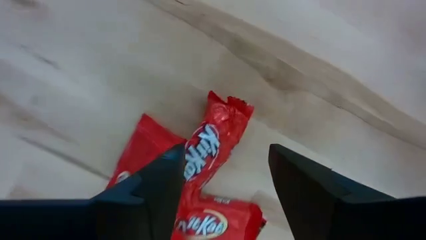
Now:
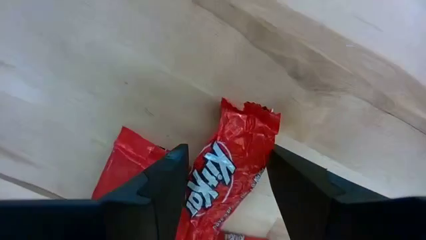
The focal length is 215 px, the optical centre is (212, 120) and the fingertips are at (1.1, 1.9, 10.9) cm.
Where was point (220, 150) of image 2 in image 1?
[211, 131]
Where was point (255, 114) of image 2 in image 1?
[235, 105]
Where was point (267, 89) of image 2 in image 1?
[246, 88]
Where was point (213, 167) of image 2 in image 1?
[205, 143]
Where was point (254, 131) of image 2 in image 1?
[234, 117]
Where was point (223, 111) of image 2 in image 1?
[212, 102]
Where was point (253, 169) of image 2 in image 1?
[232, 144]
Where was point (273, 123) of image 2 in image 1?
[248, 112]
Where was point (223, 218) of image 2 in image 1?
[206, 181]
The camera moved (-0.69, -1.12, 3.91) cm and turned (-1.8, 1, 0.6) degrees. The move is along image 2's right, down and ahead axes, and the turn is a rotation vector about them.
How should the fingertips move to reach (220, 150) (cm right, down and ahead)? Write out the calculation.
Match in image 1: (211, 131)
Lens distortion: small
Without the rotation = (211, 131) rotated by (1.8, -1, -0.6) degrees = (207, 124)
Disparity in y = 124 − 150 = -26 px
Pixels from centre = 124 − 120 = 4 px
Depth = (focal length × move down − pixels from centre × move ahead) ÷ disparity = (215 × (-1.12) − 4 × 3.91) ÷ (-26) = (-240.8 − 15.64) ÷ (-26) = -256.44 ÷ (-26) = 9.9 cm
Right of the camera = (x − centre x) × depth ÷ focal length = (220 − 212) × 9.9 ÷ 215 = 0.4 cm
Down from the camera = (y − centre y) × depth ÷ focal length = (150 − 120) × 9.9 ÷ 215 = 1.4 cm
From the fingertips = (right, down, depth) − fingertips = (0.4, 1.4, 9.9) − (1.1, 1.9, 10.9) = (-0.7, -0.5, -1.0) cm
If I closed now, would that point be between the fingertips? yes
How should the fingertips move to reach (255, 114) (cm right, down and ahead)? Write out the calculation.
Match in image 1: (235, 105)
Lens distortion: small
Without the rotation = (235, 105) rotated by (1.8, -1, -0.6) degrees = (231, 98)
Disparity in x = 231 − 255 = -24 px
Pixels from centre = 231 − 212 = 19 px
Depth = (focal length × move right − pixels from centre × move ahead) ÷ disparity = (215 × (-0.69) − 19 × 3.91) ÷ (-24) = (-148.35 − 74.29) ÷ (-24) = -222.64 ÷ (-24) = 9.3 cm
Right of the camera = (x − centre x) × depth ÷ focal length = (255 − 212) × 9.3 ÷ 215 = 1.9 cm
Down from the camera = (y − centre y) × depth ÷ focal length = (114 − 120) × 9.3 ÷ 215 = -0.3 cm
From the fingertips = (right, down, depth) − fingertips = (1.9, -0.3, 9.3) − (1.1, 1.9, 10.9) = (0.8, -2.2, -1.6) cm
If I closed now, would that point be between the fingertips? no
